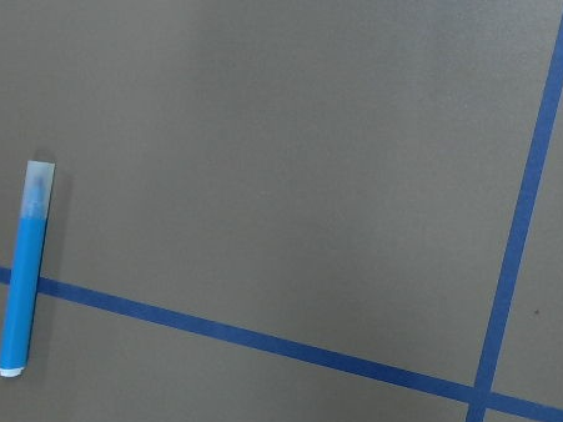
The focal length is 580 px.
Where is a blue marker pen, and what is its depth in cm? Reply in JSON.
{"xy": [16, 332], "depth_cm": 35.1}
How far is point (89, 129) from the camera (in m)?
0.363
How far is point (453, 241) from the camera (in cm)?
34.5
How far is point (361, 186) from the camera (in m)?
0.350
